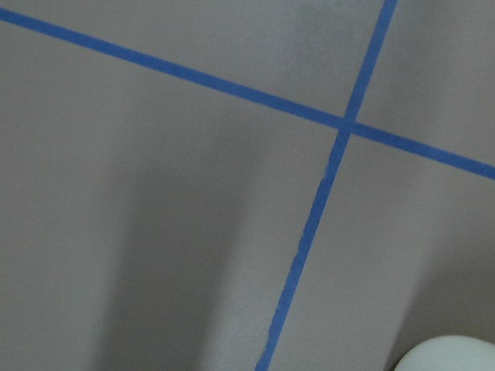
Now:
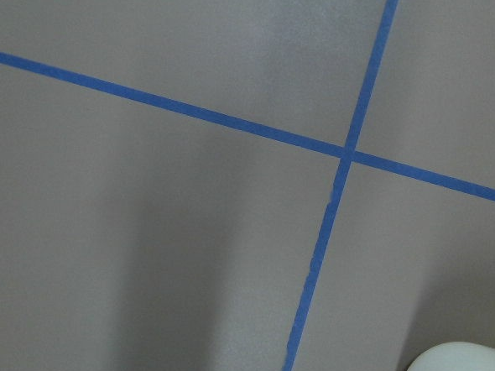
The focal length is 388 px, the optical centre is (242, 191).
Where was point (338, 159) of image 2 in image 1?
[336, 130]
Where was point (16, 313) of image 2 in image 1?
out of view
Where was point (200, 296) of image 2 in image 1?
[178, 272]
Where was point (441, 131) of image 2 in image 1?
[452, 105]
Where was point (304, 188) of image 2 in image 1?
[296, 161]
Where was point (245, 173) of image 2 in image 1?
[233, 141]
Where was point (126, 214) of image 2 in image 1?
[102, 180]
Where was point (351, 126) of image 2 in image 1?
[353, 95]
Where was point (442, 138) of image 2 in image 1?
[452, 113]
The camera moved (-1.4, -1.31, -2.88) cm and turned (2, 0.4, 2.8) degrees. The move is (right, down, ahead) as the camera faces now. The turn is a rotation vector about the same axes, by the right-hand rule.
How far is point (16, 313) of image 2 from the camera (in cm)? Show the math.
Same point in image 1: out of view, so can't triangulate
Estimated depth ≈ 35.3 cm
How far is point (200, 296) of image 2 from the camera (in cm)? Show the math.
Same point in image 1: (178, 272)
Lens distortion: small
Without the rotation = (178, 272) rotated by (-2, -0.4, -2.8) degrees = (179, 289)
Parallax in x = 179 − 200 = -21 px
Pixels from centre = 179 − 242 = -63 px
Depth = (focal length × move right − pixels from centre × move ahead) / parallax = (388 × (-1.4) − (-63) × (-2.88)) / (-21) = (-543.2 − 181.44) / (-21) = -724.64 / (-21) = 34.5 cm
